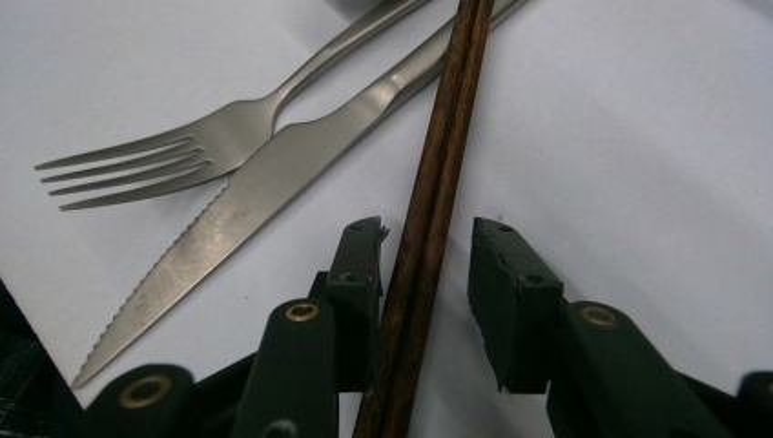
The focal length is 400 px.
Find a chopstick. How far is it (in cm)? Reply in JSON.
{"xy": [387, 402], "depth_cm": 8.8}
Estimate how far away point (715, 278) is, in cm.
10.6
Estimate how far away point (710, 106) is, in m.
0.121
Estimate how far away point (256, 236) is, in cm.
11.9
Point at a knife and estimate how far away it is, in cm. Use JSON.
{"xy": [301, 150], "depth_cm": 12.4}
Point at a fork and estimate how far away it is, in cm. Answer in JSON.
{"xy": [199, 150], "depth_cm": 12.8}
